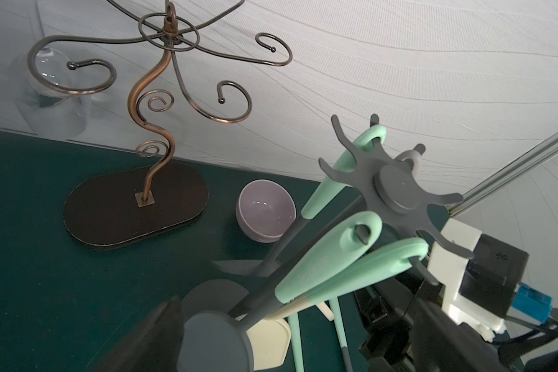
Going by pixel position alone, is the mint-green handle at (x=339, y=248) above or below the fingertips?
above
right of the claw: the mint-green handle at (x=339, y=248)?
yes
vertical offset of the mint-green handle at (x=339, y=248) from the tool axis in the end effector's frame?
down by 3.7 centimetres
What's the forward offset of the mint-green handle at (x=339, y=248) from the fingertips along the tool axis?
about 7.1 centimetres
